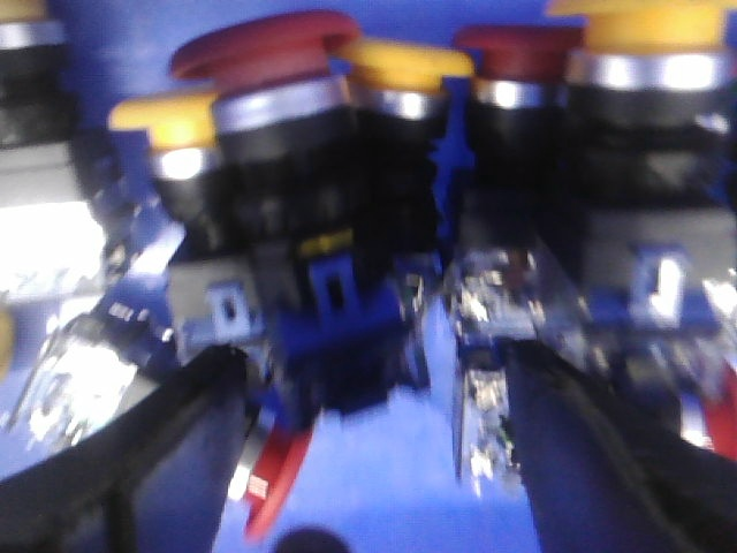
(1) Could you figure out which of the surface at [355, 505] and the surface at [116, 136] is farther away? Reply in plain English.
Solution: The farther one is the surface at [355, 505].
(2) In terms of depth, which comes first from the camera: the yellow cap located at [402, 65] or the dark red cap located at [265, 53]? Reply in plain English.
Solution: It's the dark red cap.
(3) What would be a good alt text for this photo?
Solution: Blurry close-up of a gripper over small dark bottles or vials on a blue surface.
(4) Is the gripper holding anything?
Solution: Unclear; its fingers are close to the bottle-like objects
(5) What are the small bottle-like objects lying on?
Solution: A blue surface
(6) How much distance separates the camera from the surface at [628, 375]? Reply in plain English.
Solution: Around 10.8 centimeters.
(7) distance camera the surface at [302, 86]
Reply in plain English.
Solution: Somewhere near 10.3 centimeters.
